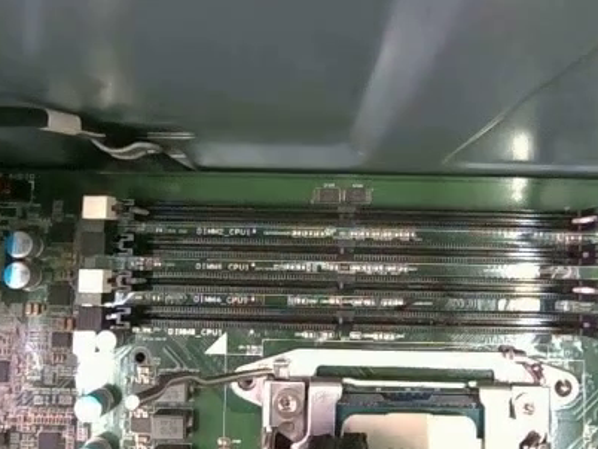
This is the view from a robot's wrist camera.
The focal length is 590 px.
- Is the point at x=182, y=46 nearer the camera than the point at x=109, y=414, or is it the reverse?
Options: the point at x=182, y=46 | the point at x=109, y=414
- the point at x=182, y=46
- Is the point at x=58, y=30 nearer the camera than the point at x=444, y=448, or is it the reverse?
Options: the point at x=58, y=30 | the point at x=444, y=448
- the point at x=58, y=30
- Is the point at x=335, y=247 nearer the camera than the point at x=378, y=33, or is it the reverse?
Options: the point at x=378, y=33 | the point at x=335, y=247
- the point at x=378, y=33
- How far does the camera sit from the point at x=350, y=33?
Options: 0.137 meters | 0.087 meters
- 0.087 meters
- Next, the distance between the point at x=350, y=33 and the point at x=182, y=46.
- 0.028 meters
